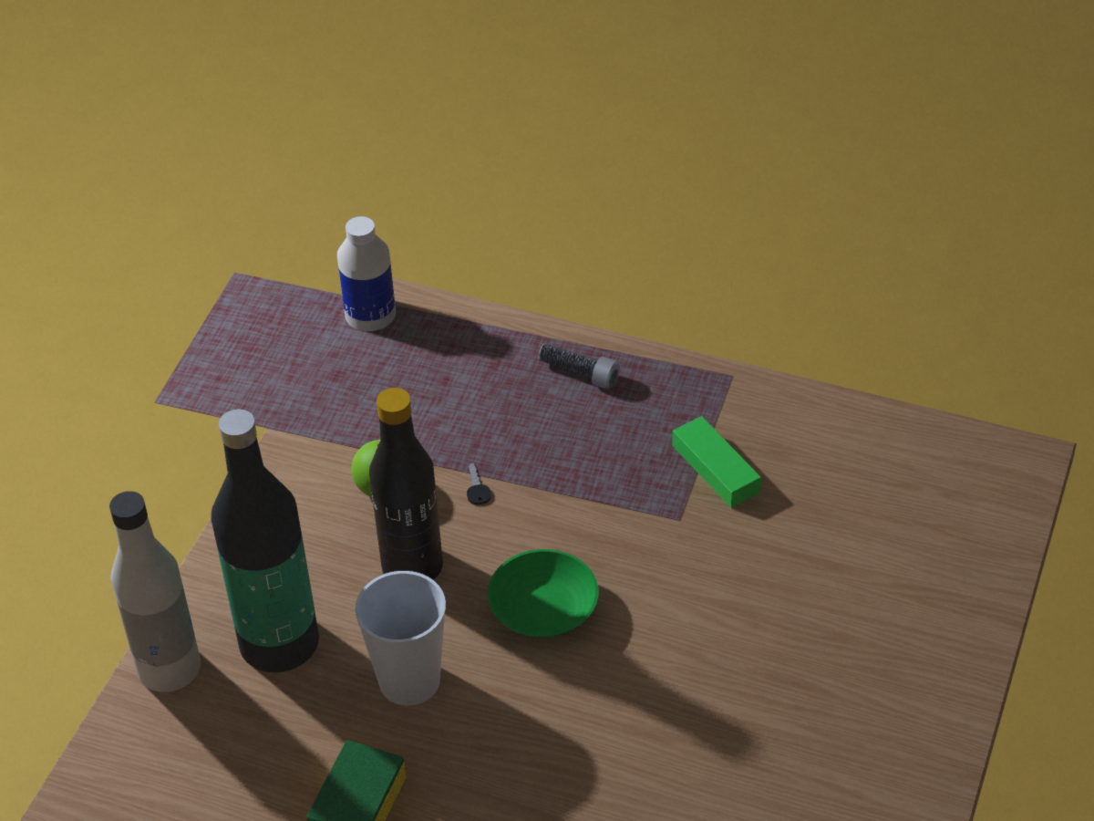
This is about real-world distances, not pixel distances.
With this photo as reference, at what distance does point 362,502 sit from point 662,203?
183.1 cm

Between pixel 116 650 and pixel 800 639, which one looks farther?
pixel 116 650

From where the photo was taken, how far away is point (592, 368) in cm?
222.4

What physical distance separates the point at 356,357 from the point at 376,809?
1.935 ft

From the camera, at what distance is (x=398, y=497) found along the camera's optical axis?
6.437 ft

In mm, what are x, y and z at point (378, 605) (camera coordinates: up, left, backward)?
(-177, 153, -1940)

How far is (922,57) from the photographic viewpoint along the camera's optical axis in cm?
413.6

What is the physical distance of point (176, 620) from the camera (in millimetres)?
1921

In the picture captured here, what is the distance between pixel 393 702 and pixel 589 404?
417mm

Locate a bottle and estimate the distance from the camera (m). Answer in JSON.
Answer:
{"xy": [366, 277], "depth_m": 2.246}

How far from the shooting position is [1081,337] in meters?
3.60

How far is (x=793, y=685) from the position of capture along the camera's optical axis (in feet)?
6.45

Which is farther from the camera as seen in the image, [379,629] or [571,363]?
[571,363]

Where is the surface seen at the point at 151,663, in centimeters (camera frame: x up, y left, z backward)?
(-23.1, 36.1, -195.0)

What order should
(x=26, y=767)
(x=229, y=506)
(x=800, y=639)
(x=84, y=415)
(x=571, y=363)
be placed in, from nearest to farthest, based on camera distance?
(x=229, y=506) < (x=800, y=639) < (x=571, y=363) < (x=26, y=767) < (x=84, y=415)

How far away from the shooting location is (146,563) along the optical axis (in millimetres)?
1867

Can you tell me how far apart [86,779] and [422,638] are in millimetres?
333

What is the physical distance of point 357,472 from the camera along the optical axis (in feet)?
6.92

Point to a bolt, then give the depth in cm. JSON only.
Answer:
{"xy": [582, 365], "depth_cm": 222.8}
